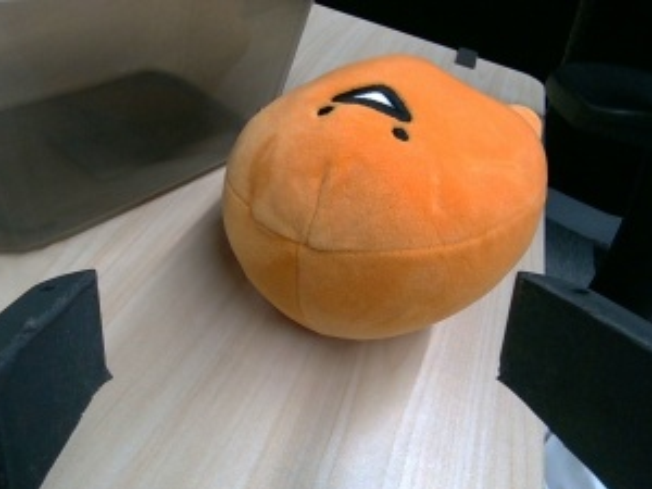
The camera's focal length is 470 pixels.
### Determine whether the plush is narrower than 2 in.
No.

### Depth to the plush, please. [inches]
5.7 in from the camera.

